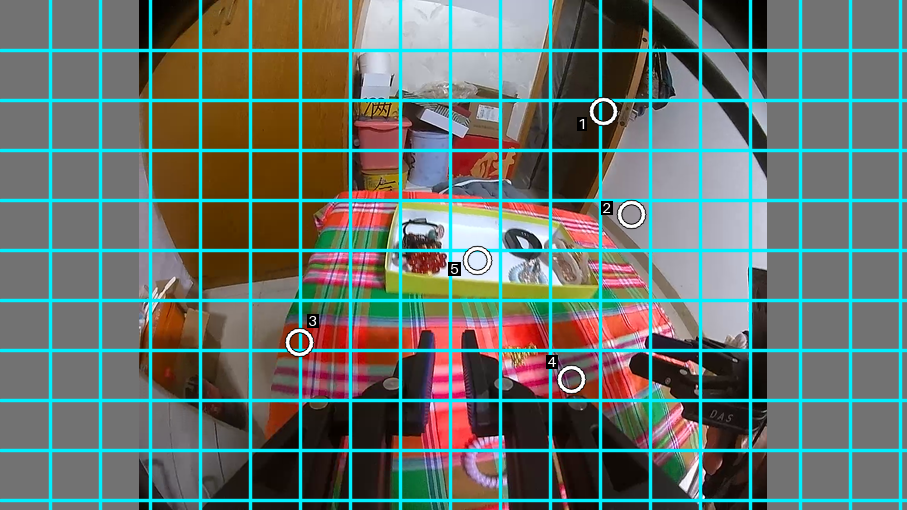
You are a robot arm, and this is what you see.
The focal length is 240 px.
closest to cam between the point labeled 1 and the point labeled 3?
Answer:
the point labeled 3
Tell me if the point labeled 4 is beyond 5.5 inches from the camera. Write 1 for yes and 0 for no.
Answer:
1
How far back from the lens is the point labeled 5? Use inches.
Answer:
12.8 inches
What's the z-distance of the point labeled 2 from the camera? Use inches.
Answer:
59.0 inches
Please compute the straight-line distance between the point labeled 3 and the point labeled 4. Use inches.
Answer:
11.1 inches
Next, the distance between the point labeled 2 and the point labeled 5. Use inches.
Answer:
74.7 inches
